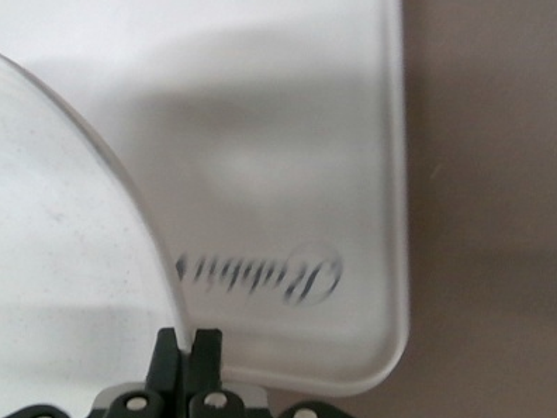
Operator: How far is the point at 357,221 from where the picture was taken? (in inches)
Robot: 9.3 inches
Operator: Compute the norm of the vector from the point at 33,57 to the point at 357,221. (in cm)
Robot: 18.6 centimeters
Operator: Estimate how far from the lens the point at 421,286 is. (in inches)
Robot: 9.3 inches
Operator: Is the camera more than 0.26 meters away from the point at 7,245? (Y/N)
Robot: N
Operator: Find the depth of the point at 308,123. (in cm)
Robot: 23.1 centimeters
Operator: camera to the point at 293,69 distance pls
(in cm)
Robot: 22.7 centimeters
